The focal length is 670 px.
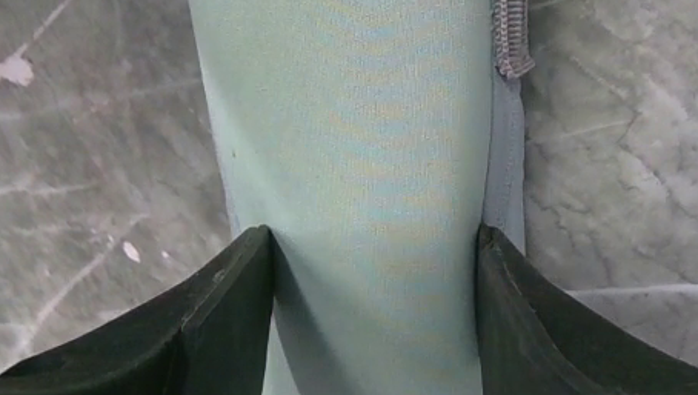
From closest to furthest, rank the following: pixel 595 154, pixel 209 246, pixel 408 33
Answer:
pixel 408 33 → pixel 595 154 → pixel 209 246

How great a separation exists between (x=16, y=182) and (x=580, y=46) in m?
0.215

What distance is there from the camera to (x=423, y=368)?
0.136 meters

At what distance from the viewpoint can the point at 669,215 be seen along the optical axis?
15.7 cm

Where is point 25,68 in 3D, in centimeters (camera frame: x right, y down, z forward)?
(-11.8, -4.8, 25.1)

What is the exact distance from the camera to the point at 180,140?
0.224m

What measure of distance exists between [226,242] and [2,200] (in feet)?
0.355

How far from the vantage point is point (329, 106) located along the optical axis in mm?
130

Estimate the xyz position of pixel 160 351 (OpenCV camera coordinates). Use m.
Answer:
(-0.022, 0.018, 0.081)

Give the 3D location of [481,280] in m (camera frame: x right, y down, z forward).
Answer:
(0.025, 0.015, 0.123)

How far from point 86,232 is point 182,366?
18.5 cm

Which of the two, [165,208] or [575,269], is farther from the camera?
[165,208]

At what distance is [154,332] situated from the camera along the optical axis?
0.090 m

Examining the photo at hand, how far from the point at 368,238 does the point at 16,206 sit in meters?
0.190

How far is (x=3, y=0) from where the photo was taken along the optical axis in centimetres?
24.9

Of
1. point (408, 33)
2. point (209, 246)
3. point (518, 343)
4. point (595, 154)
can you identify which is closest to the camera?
point (518, 343)

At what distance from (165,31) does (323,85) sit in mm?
108

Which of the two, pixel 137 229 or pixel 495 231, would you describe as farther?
pixel 137 229

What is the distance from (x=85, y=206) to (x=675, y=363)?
220 mm

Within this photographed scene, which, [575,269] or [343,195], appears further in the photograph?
[575,269]

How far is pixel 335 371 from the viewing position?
14.1 cm

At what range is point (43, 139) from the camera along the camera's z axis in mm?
254

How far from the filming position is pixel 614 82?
0.513 feet
